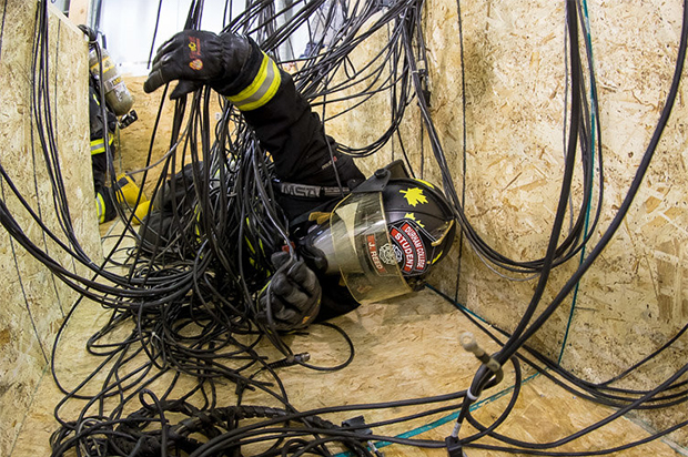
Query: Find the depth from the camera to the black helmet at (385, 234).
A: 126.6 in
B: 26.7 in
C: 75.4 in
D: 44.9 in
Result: D: 44.9 in
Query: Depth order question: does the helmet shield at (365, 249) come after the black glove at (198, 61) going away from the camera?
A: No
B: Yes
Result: B: Yes
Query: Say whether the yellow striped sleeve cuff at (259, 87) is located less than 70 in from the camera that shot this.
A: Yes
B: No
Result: A: Yes
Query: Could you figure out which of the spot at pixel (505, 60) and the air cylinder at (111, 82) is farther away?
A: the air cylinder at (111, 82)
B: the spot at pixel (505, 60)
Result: A: the air cylinder at (111, 82)
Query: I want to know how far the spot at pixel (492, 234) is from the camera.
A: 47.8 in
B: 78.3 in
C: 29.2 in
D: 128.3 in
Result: A: 47.8 in
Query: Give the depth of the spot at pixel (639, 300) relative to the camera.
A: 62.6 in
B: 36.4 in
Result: B: 36.4 in
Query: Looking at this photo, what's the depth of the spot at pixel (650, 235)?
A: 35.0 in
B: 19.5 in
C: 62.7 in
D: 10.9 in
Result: A: 35.0 in
